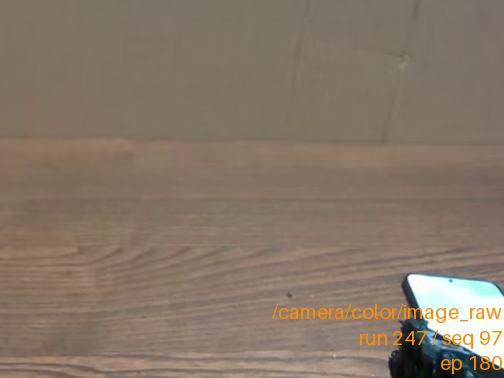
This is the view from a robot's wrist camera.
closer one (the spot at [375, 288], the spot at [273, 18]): The spot at [375, 288].
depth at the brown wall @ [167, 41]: 534 mm.
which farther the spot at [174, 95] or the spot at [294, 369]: The spot at [174, 95].
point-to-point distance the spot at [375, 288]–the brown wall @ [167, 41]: 372 mm.
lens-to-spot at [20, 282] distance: 329 mm.
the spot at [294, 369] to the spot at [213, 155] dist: 322 mm.
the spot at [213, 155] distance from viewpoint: 562 mm.
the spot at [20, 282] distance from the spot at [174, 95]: 321 mm.
